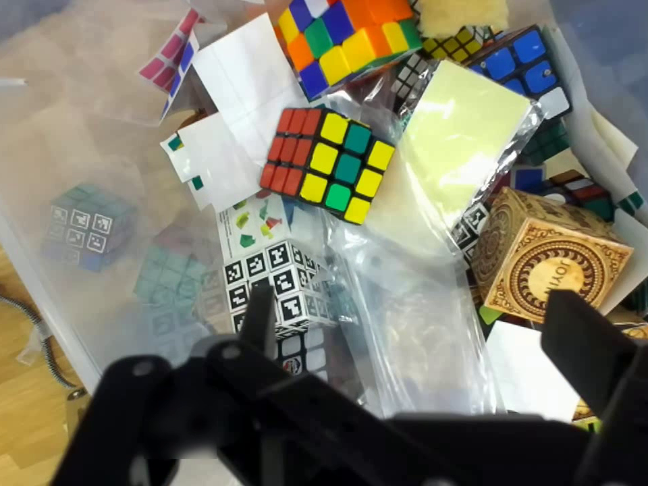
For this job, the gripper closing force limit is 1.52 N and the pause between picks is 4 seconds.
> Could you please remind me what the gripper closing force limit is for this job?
The gripper closing force limit is 1.52 N.
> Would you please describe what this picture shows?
A dark gripper is held over a jumble of puzzle cubes, papers and clear plastic wrapping, with some cubes bearing black-and-white square patterns.
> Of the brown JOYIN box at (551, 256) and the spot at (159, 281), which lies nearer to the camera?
The brown JOYIN box at (551, 256) sits closer.
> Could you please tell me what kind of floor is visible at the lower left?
A wood-look floor
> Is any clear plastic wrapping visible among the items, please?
Yes, there is clear plastic wrapping among the items.
